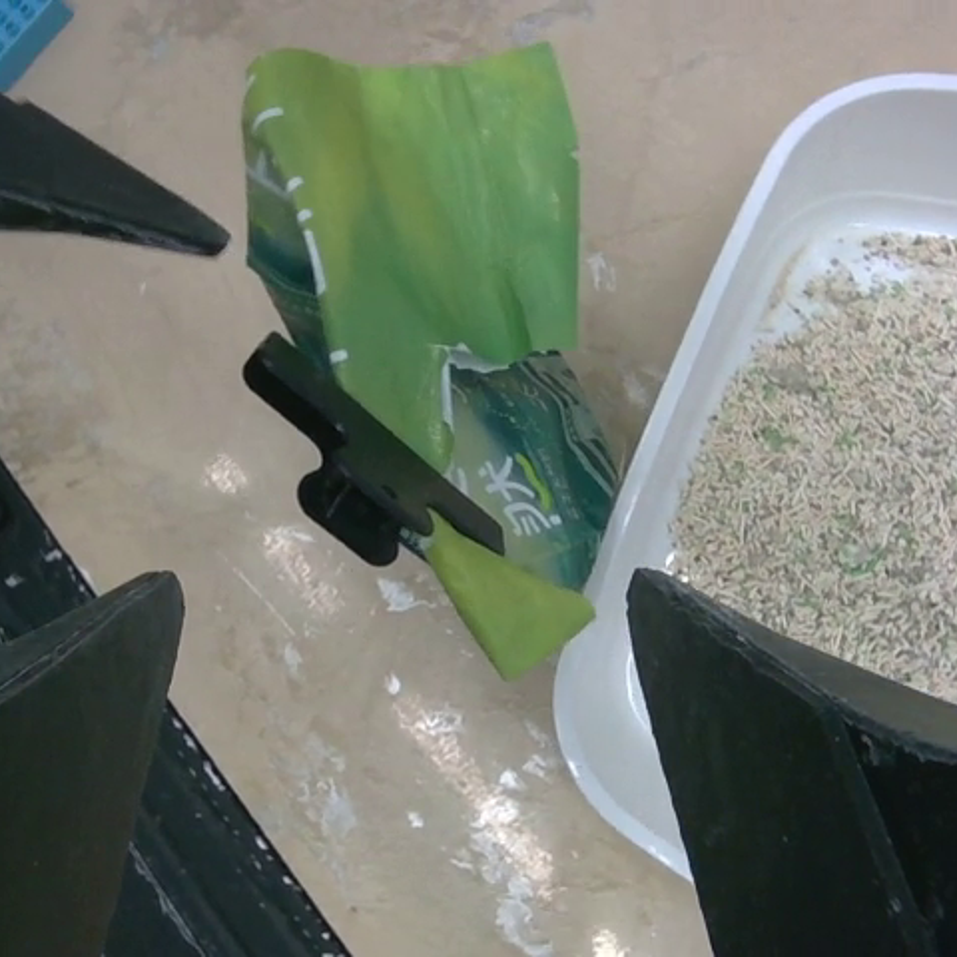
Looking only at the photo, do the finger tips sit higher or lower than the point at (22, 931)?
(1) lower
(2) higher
2

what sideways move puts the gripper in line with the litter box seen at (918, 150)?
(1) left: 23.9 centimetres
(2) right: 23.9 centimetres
2

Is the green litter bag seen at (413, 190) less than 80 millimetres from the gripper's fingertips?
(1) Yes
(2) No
2

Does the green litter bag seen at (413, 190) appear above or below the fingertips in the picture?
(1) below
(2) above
2

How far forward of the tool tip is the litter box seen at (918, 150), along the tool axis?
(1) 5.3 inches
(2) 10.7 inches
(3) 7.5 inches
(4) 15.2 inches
2

